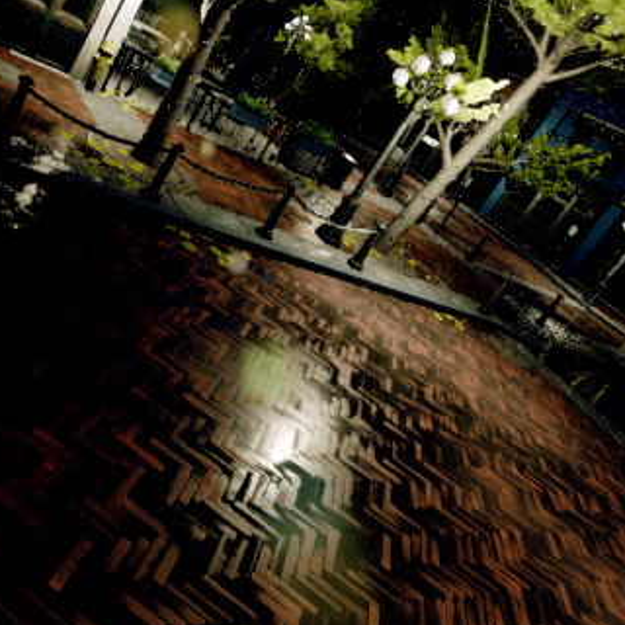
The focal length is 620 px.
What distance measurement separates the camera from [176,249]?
730 cm

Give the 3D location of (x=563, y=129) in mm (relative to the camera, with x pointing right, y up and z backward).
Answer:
(11489, 8705, -29973)

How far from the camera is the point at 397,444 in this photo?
661 centimetres

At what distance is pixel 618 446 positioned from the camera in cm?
1113

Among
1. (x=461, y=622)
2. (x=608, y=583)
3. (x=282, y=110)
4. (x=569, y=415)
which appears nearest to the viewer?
(x=461, y=622)

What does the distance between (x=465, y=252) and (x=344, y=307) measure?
37.7 ft

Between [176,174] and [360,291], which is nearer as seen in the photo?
[176,174]

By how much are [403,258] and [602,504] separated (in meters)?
5.93

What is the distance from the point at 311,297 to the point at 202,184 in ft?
8.81

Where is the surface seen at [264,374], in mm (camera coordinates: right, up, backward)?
(-490, -538, -6137)

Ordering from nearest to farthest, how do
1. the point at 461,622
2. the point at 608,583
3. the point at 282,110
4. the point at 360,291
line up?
the point at 461,622, the point at 608,583, the point at 360,291, the point at 282,110

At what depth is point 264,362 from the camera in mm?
6330

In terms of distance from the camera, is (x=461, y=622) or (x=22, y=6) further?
(x=22, y=6)

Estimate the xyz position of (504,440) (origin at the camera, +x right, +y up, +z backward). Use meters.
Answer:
(2.25, -1.44, -8.43)

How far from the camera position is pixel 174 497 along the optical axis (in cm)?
414

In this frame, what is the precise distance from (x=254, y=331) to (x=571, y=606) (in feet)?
11.6

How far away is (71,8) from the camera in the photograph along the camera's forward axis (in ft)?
36.6

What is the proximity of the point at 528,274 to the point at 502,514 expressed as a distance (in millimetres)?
17874

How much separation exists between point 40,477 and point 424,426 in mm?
4629

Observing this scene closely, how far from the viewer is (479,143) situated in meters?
11.4

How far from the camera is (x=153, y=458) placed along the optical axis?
14.1 ft

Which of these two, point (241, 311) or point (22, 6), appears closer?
point (241, 311)

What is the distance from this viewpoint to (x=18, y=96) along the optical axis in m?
6.07
